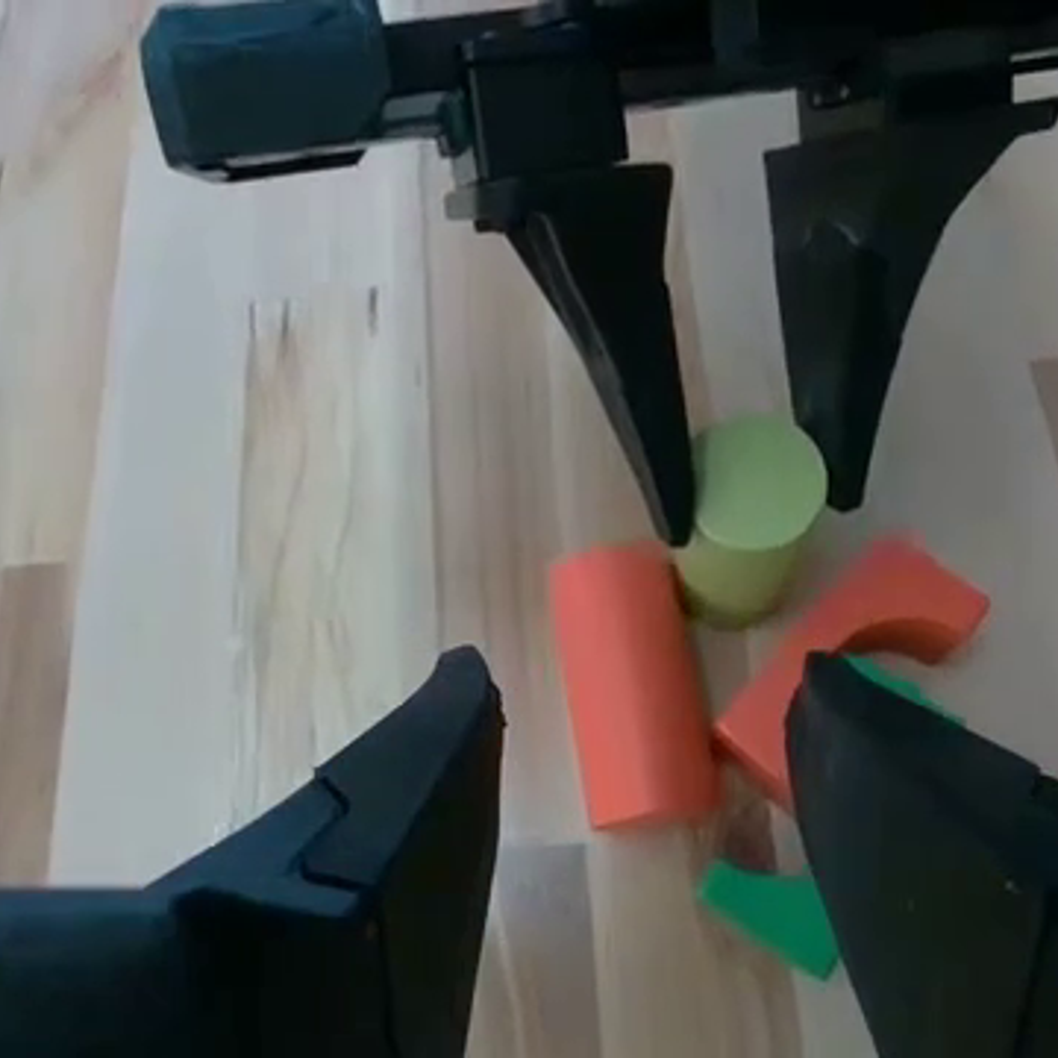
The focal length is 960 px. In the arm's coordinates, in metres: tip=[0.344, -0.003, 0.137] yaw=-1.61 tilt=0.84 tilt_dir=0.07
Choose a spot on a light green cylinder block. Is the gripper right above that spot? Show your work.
Light green cylinder block: pixel (762, 480)
Where the gripper would land: (664, 869)
Error right in the picture ≈ 0.025 m
Error up in the picture ≈ 0.064 m
Picture right, in the arm's axes = (cos(yaw), sin(yaw)) = (cos(-1.61), sin(-1.61)) = (-0.039, -0.999)
Picture up, in the arm's axes = (-sin(yaw), cos(yaw)) = (0.999, -0.039)
Move = error right × picture right + error up × picture up = 0.025 × (-0.039, -0.999) + 0.064 × (0.999, -0.039) = (0.063, -0.027) m
New position = tip + move = (0.344, -0.003) + (0.063, -0.027) = (0.407, -0.030) m
Length of the move = √(0.063² + (-0.027)²) = 0.069 m
Lined up (within 0.02 m)? 0.069 ≥ 0.02, so no
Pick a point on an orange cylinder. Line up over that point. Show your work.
Orange cylinder: pixel (624, 656)
Where the gripper would land: (664, 869)
Error right in the picture ≈ -0.006 m
Error up in the picture ≈ 0.041 m
Picture right, in the arm's axes = (cos(yaw), sin(yaw)) = (cos(-1.61), sin(-1.61)) = (-0.039, -0.999)
Picture up, in the arm's axes = (-sin(yaw), cos(yaw)) = (0.999, -0.039)
Move = error right × picture right + error up × picture up = -0.006 × (-0.039, -0.999) + 0.041 × (0.999, -0.039) = (0.041, 0.004) m
New position = tip + move = (0.344, -0.003) + (0.041, 0.004) = (0.385, 0.001) m
Length of the move = √(0.041² + 0.004²) = 0.041 m
Already lined up (within 0.02 m)? 0.041 ≥ 0.02, so no
